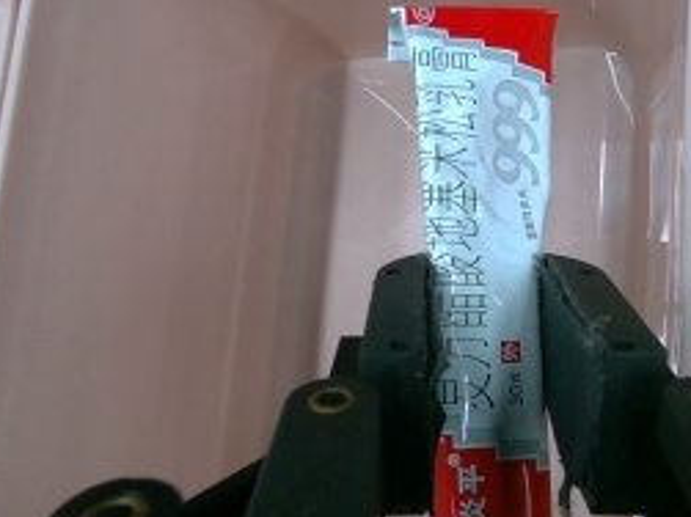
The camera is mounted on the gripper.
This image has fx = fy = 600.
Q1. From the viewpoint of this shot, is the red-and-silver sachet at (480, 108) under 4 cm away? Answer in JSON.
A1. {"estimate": false}

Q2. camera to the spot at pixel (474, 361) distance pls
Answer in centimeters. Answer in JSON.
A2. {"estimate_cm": 9.0}

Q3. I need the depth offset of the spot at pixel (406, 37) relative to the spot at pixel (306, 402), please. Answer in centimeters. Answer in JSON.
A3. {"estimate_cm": 2.6}

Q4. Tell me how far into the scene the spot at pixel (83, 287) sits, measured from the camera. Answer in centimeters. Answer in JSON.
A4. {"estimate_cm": 18.0}

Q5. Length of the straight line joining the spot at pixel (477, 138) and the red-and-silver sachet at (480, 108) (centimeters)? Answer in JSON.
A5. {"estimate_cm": 0.5}

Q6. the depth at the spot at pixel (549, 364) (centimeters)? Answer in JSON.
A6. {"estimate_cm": 8.8}

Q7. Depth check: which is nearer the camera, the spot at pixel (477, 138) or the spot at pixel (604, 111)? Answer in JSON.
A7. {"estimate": "spot at pixel (477, 138)"}

